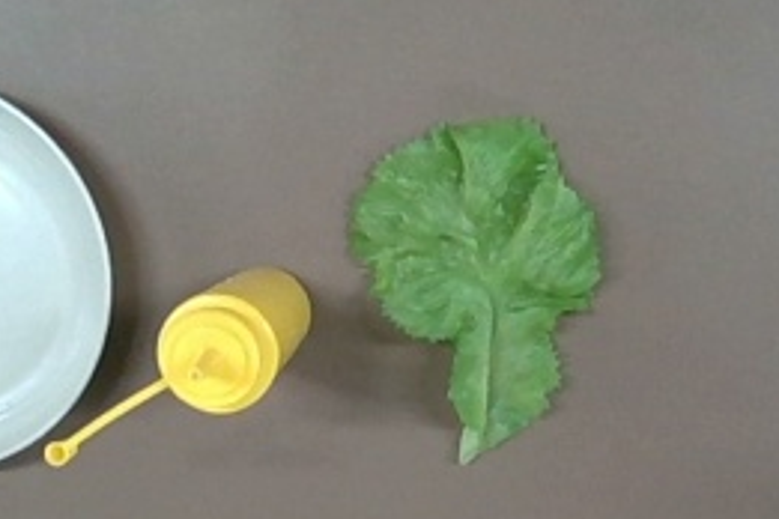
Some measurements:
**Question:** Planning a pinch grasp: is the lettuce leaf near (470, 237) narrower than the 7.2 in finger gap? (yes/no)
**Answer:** yes

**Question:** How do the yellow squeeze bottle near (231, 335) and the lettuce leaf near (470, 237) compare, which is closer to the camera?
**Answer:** the yellow squeeze bottle

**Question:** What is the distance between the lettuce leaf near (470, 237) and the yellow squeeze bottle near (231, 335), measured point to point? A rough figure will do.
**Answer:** 7 in

